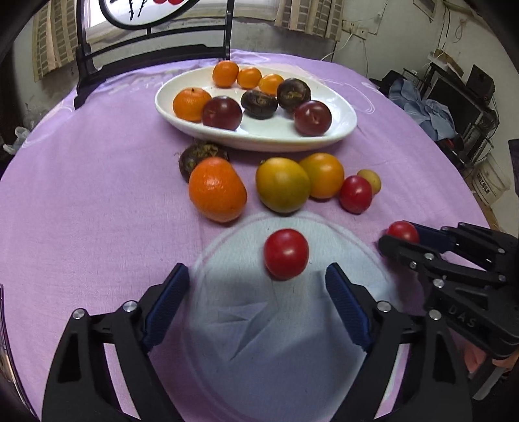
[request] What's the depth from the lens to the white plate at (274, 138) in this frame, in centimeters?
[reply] 14.5 centimeters
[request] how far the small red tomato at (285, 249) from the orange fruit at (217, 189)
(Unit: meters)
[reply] 0.052 meters
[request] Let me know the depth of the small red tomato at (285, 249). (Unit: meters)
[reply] 0.109 meters
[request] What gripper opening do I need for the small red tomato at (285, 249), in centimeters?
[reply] 2.6 centimeters
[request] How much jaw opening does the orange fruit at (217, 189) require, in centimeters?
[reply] 3.2 centimeters
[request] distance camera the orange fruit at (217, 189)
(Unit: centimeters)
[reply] 11.4 centimeters
